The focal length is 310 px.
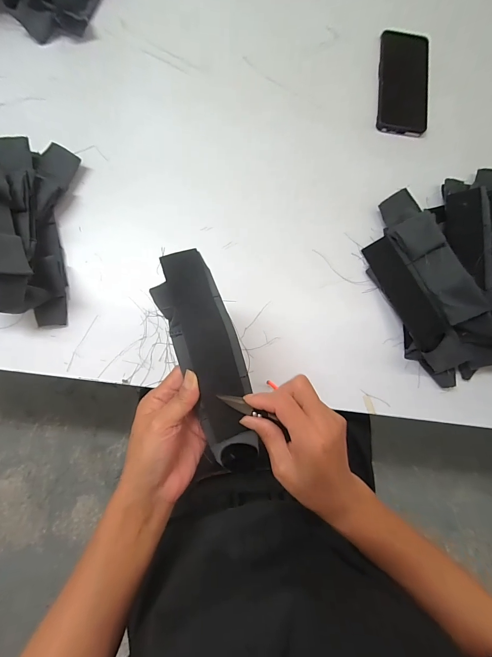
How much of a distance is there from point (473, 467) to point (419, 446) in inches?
7.19

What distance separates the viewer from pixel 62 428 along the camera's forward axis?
1110mm

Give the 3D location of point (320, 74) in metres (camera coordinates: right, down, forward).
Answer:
(0.116, -0.396, 0.478)

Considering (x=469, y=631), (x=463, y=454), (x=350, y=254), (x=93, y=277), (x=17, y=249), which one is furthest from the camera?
(x=463, y=454)

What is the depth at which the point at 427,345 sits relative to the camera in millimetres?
406

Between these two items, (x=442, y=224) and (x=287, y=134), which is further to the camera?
(x=287, y=134)

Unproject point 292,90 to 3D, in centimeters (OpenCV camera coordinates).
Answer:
(7.2, -36.8, 47.5)

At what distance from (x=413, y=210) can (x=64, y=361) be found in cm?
50.9

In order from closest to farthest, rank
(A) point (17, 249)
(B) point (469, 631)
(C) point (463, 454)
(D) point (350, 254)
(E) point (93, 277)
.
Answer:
1. (B) point (469, 631)
2. (A) point (17, 249)
3. (E) point (93, 277)
4. (D) point (350, 254)
5. (C) point (463, 454)

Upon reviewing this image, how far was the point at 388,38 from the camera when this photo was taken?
0.501m

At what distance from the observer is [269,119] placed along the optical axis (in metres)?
0.476

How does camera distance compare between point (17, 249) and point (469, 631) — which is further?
point (17, 249)

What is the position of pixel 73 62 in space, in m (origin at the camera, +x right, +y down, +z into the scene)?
(-0.253, -0.388, 0.448)

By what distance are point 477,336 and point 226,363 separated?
1.087 feet

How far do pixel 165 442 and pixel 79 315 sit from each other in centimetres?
24.7

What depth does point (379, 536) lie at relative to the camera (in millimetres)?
252

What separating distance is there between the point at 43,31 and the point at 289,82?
0.359 metres

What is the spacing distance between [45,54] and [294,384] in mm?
585

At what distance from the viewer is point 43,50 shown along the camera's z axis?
1.456ft

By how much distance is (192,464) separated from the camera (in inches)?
10.54

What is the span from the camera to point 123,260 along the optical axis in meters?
0.413

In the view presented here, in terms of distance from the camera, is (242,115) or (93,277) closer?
(93,277)

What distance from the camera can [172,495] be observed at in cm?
25.3
